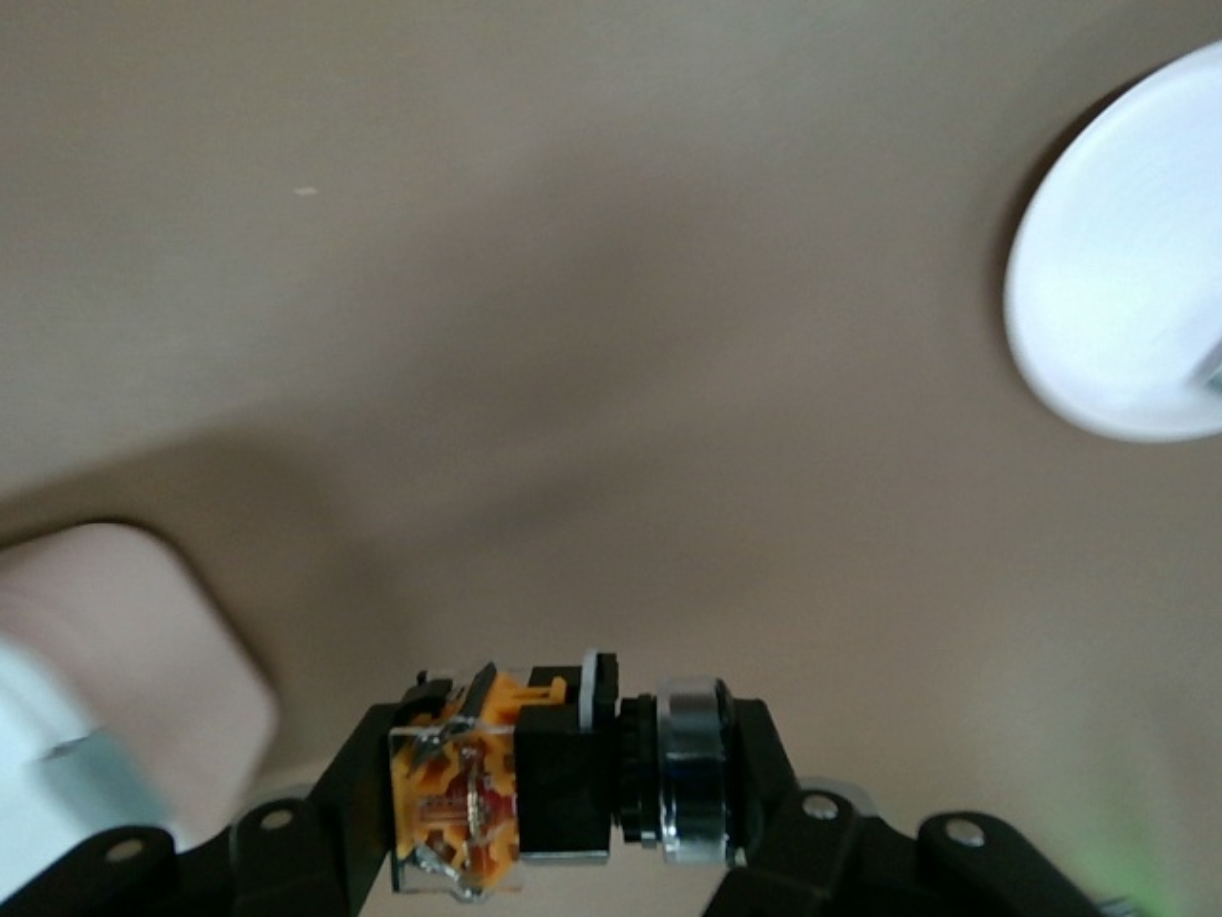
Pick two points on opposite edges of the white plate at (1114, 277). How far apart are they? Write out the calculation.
Real span ≈ 16.5 cm
Opposite edges: (1114, 104), (1114, 436)
Apparent span = 436 − 104 = 332 px
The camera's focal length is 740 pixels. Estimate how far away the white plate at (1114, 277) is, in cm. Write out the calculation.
Distance from the camera = focal length × real span / apparent span = 740 × 16.5 / 332 = 36.8 cm
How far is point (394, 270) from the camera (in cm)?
38.9
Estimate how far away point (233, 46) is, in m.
0.35
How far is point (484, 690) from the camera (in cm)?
14.4
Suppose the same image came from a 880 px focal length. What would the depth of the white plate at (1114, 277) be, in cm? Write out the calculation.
Distance from the camera = focal length × real span / apparent span = 880 × 16.5 / 332 = 43.7 cm
